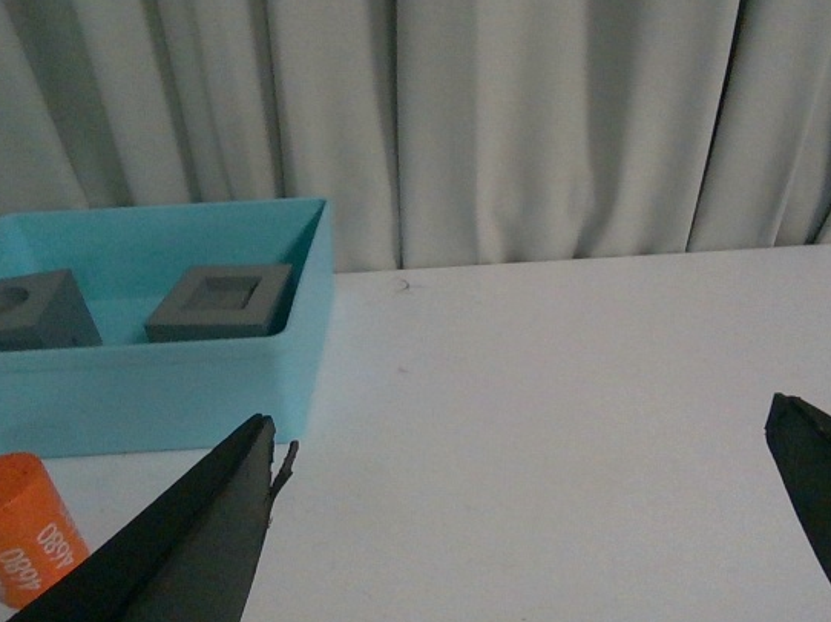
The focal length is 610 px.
**How far must the arm move sideways so the gripper is aligned with the cylinder at (x=16, y=533)?**
239 mm to the left.

**Camera distance of the cylinder at (x=16, y=533)?**
323 mm.

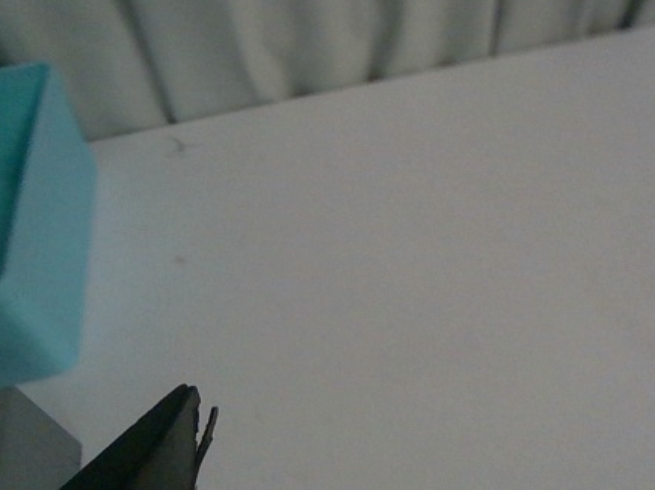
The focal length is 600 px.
**How far must the arm move sideways so the gripper is aligned with the blue box at (x=30, y=294)?**
209 mm to the left.

**Camera distance of the blue box at (x=30, y=294)?**
353 mm.

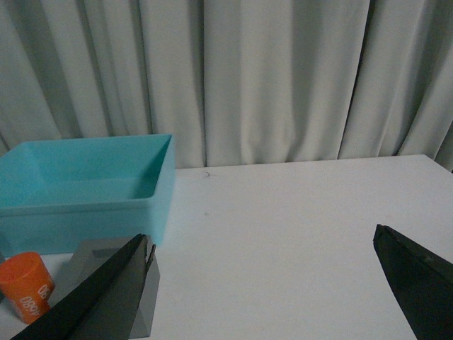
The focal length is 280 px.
**How far must the arm move sideways so the gripper is aligned with the square-recess cube at (x=95, y=251)?**
172 mm to the left.

**Camera distance of the orange cylinder at (x=25, y=287)?**
320 mm.

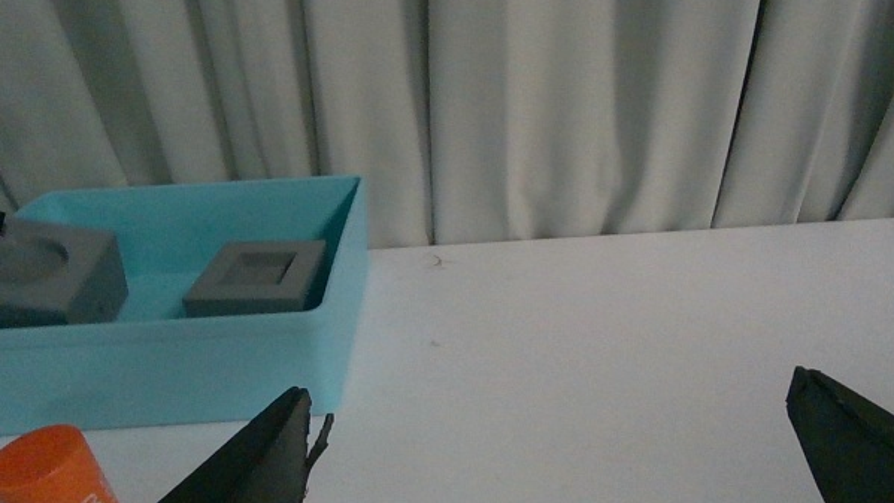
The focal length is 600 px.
**How far must the arm move sideways so the gripper is aligned with the orange cylinder at (x=60, y=499)?**
237 mm to the left.

**Camera distance of the orange cylinder at (x=60, y=499)?**
322 mm.

